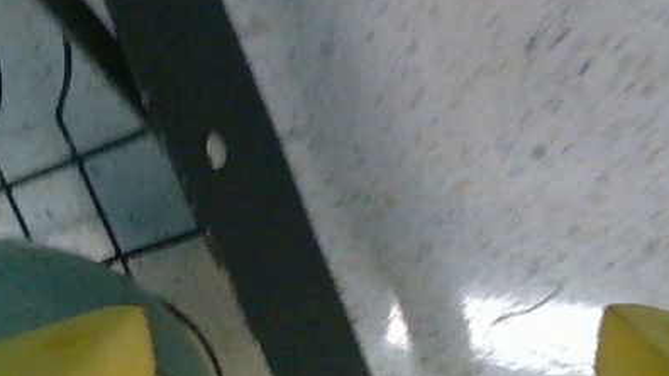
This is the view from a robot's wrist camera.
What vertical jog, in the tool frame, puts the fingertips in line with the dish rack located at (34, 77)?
down by 3.2 cm

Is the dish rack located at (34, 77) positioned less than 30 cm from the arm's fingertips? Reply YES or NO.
YES

